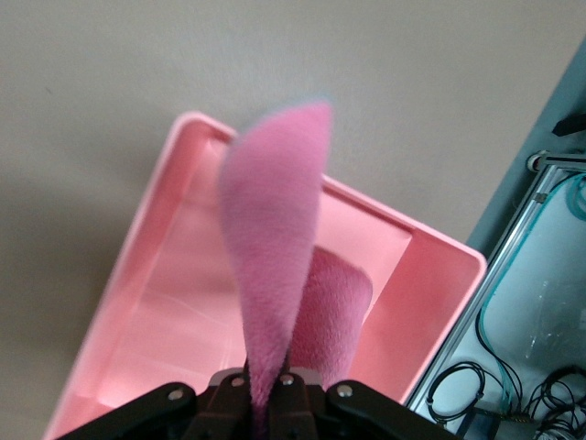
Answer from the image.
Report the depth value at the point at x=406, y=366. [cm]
Around 30.4 cm.
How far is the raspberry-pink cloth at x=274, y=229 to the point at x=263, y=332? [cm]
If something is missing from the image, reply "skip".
Around 4.9 cm.
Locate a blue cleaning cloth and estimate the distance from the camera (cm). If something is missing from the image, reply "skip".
skip
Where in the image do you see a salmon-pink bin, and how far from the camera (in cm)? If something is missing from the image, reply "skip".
x=147, y=302, 34.0 cm
